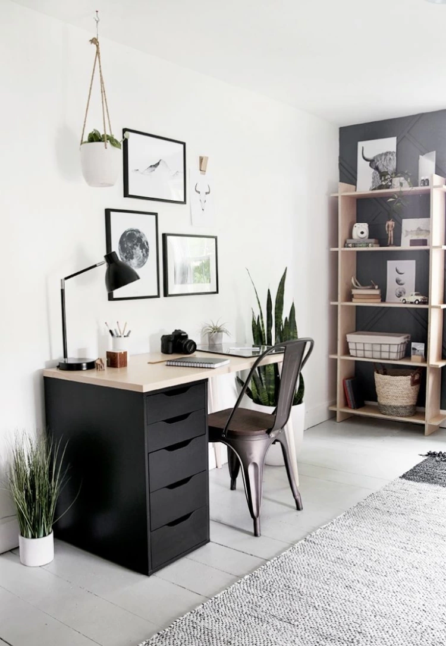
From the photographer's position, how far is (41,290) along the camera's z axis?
2.75m

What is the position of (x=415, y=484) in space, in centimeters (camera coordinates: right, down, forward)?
(108, 90, 335)

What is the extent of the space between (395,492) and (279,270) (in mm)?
1766

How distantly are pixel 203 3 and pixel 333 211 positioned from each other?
255cm

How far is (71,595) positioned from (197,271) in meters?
1.94

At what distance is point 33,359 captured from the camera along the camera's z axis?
8.95ft

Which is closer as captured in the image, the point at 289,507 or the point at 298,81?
the point at 289,507

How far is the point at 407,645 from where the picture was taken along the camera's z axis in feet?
6.25

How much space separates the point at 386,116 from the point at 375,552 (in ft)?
11.0

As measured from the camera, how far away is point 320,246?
475cm

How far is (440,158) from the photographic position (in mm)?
4496

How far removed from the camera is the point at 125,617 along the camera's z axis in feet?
6.88

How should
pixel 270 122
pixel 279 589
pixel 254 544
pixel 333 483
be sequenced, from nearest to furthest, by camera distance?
pixel 279 589
pixel 254 544
pixel 333 483
pixel 270 122

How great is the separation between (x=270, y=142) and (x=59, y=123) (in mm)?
1777

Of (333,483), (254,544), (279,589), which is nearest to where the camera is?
(279,589)

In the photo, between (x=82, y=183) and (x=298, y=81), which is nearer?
(x=82, y=183)

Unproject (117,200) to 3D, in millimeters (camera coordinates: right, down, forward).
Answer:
(-545, -633, 3096)

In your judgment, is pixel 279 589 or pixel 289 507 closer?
pixel 279 589

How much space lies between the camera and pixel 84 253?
2.93 metres

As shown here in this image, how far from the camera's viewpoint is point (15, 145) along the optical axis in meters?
2.62

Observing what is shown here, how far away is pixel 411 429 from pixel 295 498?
1.91 meters

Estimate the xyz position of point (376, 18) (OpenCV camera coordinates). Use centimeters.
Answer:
(72, -143, 282)

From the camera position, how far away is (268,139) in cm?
413
